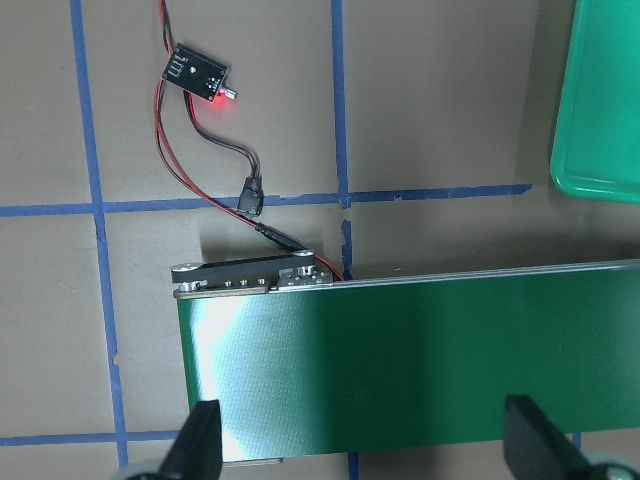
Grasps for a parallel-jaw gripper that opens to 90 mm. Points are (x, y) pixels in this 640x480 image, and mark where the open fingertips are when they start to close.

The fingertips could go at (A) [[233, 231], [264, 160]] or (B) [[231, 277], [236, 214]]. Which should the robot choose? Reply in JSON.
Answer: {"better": "A", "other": "misses"}

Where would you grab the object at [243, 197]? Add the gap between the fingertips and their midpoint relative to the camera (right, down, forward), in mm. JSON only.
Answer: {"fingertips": [[249, 166], [256, 227]], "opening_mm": 59, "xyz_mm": [-67, -43, 448]}

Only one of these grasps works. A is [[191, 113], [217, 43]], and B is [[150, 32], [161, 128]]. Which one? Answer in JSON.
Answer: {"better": "A", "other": "misses"}

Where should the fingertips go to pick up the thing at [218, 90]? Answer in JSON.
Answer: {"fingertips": [[192, 107], [216, 49]]}

